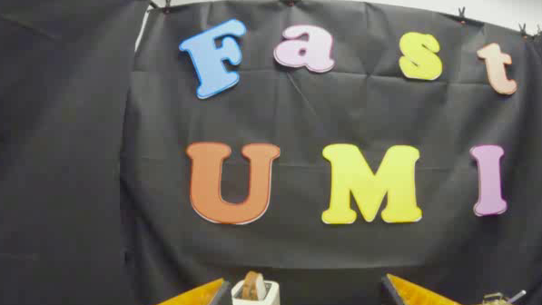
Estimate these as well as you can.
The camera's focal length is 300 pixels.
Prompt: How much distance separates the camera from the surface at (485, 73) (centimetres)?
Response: 100 centimetres

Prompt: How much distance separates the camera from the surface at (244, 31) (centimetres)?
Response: 117 centimetres

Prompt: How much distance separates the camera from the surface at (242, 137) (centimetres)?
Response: 104 centimetres

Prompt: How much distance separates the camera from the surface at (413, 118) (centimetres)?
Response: 101 centimetres

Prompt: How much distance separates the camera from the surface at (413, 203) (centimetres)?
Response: 92 centimetres

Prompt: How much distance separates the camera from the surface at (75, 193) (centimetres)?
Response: 82 centimetres

